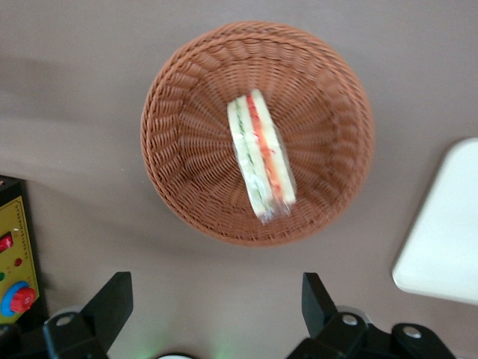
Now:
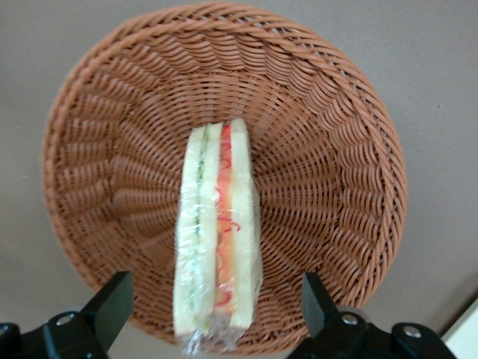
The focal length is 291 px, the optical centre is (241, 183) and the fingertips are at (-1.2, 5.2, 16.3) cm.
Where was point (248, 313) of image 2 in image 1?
[291, 193]
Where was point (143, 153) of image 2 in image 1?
[198, 129]
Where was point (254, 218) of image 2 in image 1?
[281, 145]
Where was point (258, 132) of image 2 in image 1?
[269, 94]
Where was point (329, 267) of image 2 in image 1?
[338, 169]
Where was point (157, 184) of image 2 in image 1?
[213, 147]
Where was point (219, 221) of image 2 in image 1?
[261, 151]
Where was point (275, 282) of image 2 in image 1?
[305, 190]
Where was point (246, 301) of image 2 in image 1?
[289, 187]
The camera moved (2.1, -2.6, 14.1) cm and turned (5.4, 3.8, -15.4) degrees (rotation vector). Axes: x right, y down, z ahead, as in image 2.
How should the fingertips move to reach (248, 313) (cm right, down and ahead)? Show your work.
Match in image 1: (291, 193)
Lens distortion: small
Without the rotation = (291, 193) rotated by (-5.4, -3.8, 15.4) degrees = (264, 231)
Shift in y = 231 − 313 = -82 px
Pixels from centre = 231 − 183 = 48 px
Depth = (focal length × move down − pixels from centre × move ahead) ÷ shift = (291 × (-2.6) − 48 × 14.1) ÷ (-82) = (-756.6 − 676.8) ÷ (-82) = -1433.4 ÷ (-82) = 17.5 cm
Right of the camera = (x − centre x) × depth ÷ focal length = (248 − 241) × 17.5 ÷ 291 = 0.4 cm
Down from the camera = (y − centre y) × depth ÷ focal length = (313 − 183) × 17.5 ÷ 291 = 7.8 cm
Offset = (right, down, depth) − fingertips = (0.4, 7.8, 17.5) − (-1.2, 5.2, 16.3) = (1.6, 2.6, 1.2) cm
Would the fingertips close on that exact spot? no
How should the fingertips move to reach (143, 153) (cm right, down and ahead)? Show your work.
Match in image 1: (198, 129)
Lens distortion: small
Without the rotation = (198, 129) rotated by (-5.4, -3.8, 15.4) degrees = (191, 144)
Shift in x = 191 − 143 = 48 px
Pixels from centre = 191 − 241 = -50 px
Depth = (focal length × move right − pixels from centre × move ahead) ÷ shift = (291 × 2.1 − (-50) × 14.1) ÷ 48 = (611.1 − (-705)) ÷ 48 = 1316.1 ÷ 48 = 27.4 cm
Right of the camera = (x − centre x) × depth ÷ focal length = (143 − 241) × 27.4 ÷ 291 = -9.2 cm
Down from the camera = (y − centre y) × depth ÷ focal length = (153 − 183) × 27.4 ÷ 291 = -2.8 cm
Offset = (right, down, depth) − fingertips = (-9.2, -2.8, 27.4) − (-1.2, 5.2, 16.3) = (-8.0, -8.0, 11.1) cm
Would the fingertips close on that exact spot? no
